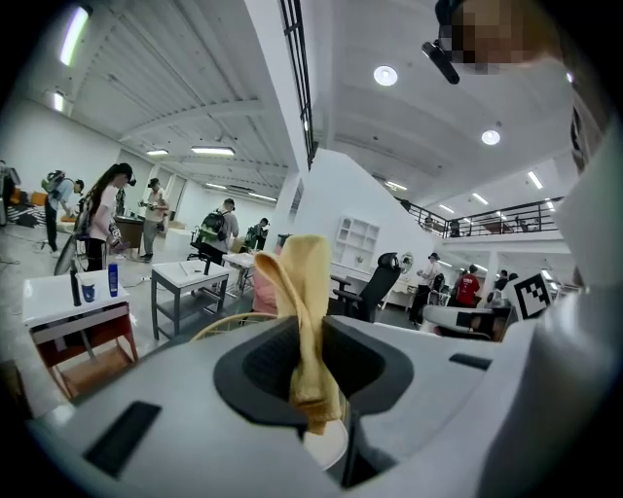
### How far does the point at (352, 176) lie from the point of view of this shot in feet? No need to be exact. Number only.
12

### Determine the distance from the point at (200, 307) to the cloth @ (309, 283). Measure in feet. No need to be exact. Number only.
5

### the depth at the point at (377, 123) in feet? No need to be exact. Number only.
14

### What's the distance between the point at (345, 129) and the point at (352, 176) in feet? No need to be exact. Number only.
11

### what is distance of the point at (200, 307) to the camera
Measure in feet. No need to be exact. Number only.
4

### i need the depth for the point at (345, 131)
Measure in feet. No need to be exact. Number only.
17

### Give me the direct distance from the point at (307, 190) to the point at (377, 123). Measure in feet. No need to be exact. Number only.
13

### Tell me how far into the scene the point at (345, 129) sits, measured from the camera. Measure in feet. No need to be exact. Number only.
17

